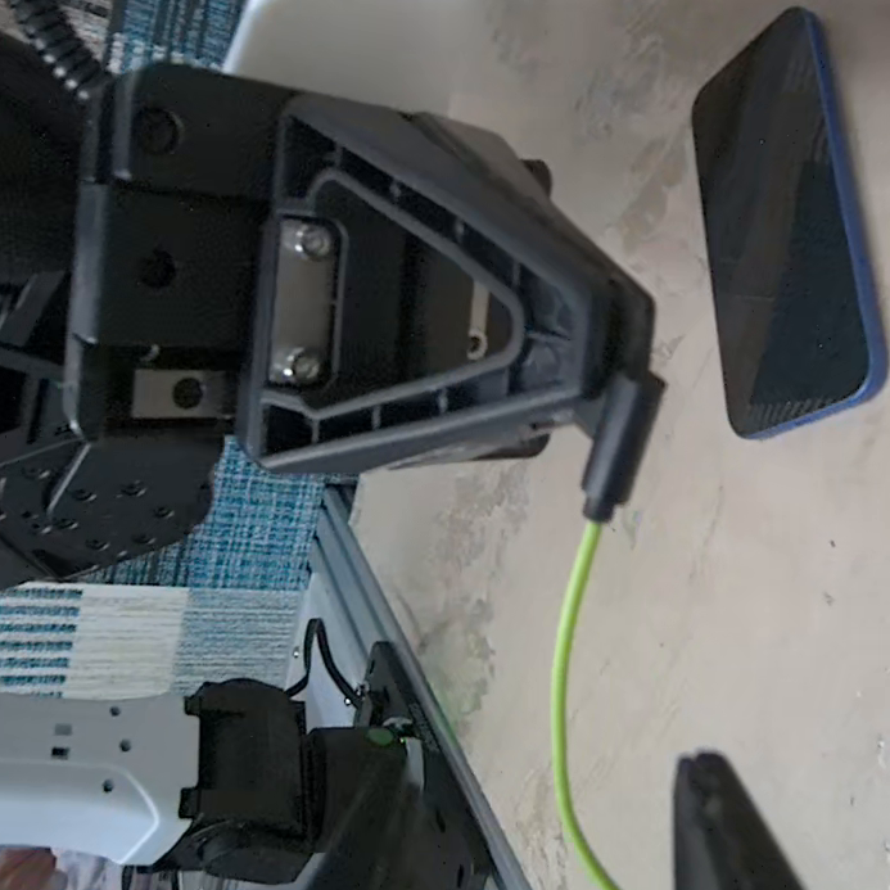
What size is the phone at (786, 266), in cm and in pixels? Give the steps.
True span ≈ 15.0 cm
Edges: (748, 47), (813, 418)
Span in the image = sqrt((813 - 748)^2 + (418 - 47)^2) = 377 px
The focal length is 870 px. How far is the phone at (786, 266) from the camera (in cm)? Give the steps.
Distance = focal length * true span / span in the image = 870 * 15.0 / 377 = 34.6 cm
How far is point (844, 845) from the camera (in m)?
0.274
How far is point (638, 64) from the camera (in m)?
0.455
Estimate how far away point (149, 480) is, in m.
0.263
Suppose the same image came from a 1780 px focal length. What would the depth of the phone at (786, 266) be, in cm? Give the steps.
Distance = focal length * true span / span in the image = 1780 * 15.0 / 377 = 70.8 cm
